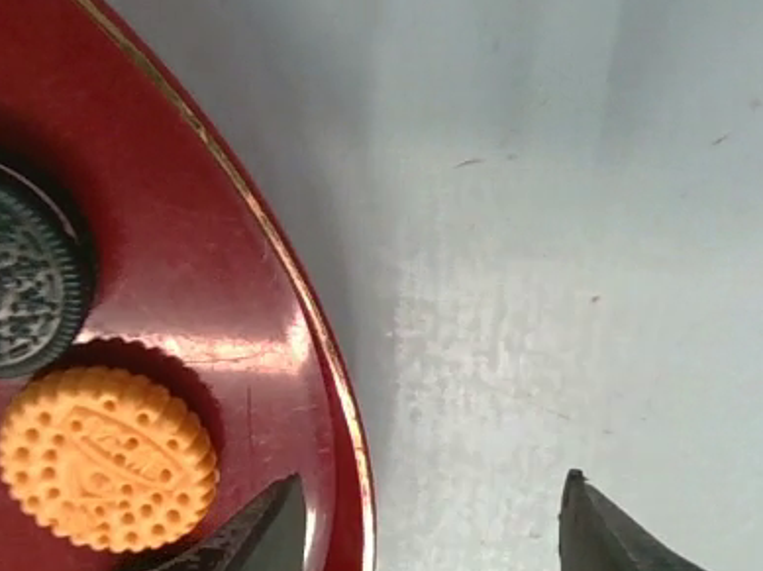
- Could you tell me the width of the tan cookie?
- around 4.7 centimetres
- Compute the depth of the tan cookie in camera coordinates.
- around 18.7 centimetres
